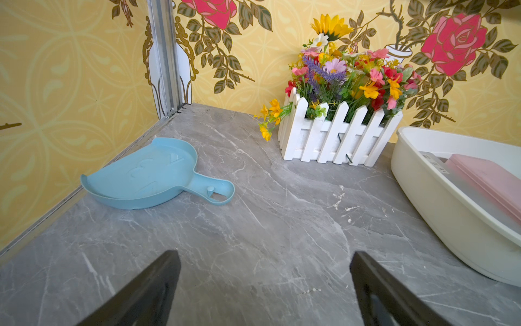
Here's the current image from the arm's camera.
- does the gripper need to shift left to line up with the blue dustpan @ (x=141, y=177)
- yep
- how far forward must the claw go to be level with the blue dustpan @ (x=141, y=177)
- 16.8 centimetres forward.
